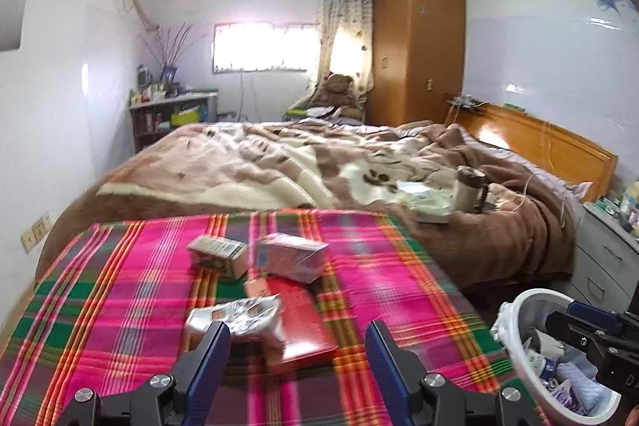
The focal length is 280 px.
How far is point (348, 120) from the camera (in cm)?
222.1
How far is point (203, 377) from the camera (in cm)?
8.2
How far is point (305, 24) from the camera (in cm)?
196.0
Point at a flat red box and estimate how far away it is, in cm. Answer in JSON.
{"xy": [303, 321], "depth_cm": 24.7}
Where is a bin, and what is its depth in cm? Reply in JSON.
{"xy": [525, 303], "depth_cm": 29.9}
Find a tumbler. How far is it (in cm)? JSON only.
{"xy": [468, 190], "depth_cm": 66.7}
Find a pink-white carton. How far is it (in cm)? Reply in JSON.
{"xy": [292, 256], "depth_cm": 28.9}
